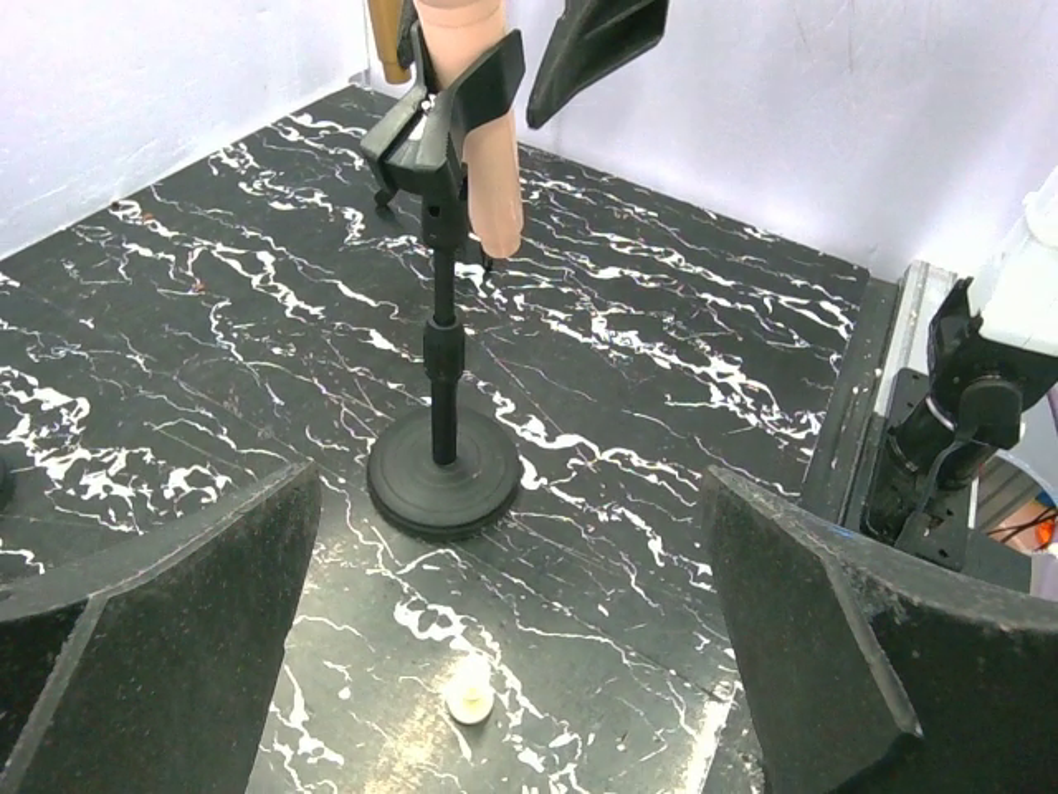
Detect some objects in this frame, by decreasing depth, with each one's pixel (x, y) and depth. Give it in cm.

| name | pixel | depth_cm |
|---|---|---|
| black stand | [443, 472] | 45.0 |
| small white round object | [470, 697] | 35.6 |

